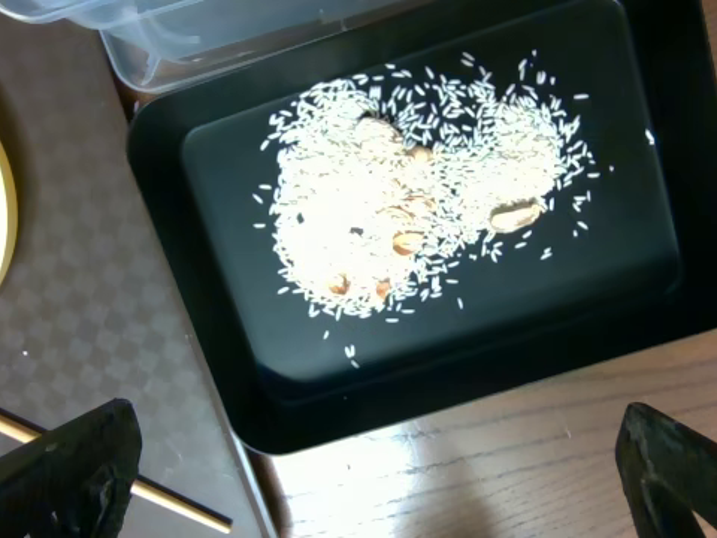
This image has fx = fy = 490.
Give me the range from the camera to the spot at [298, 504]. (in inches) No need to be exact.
12 in.

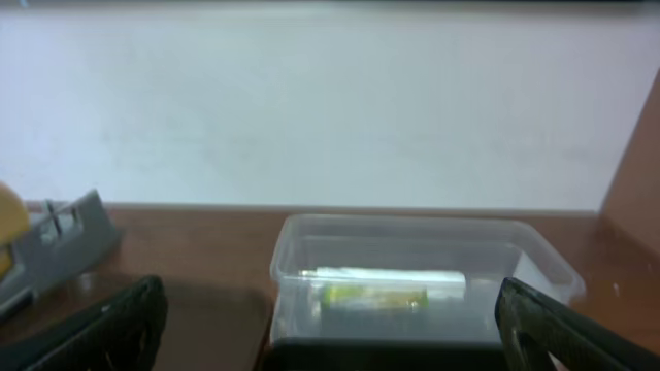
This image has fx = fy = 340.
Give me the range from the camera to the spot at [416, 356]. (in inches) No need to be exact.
14 in.

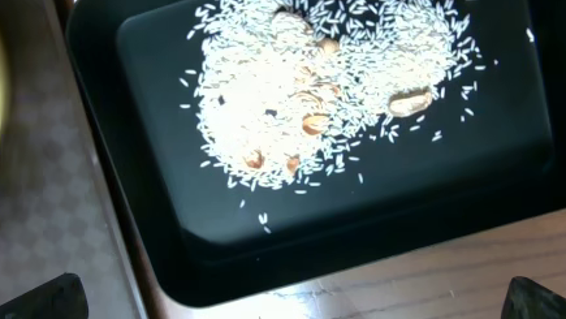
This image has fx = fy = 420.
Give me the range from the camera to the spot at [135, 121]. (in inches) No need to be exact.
10 in.

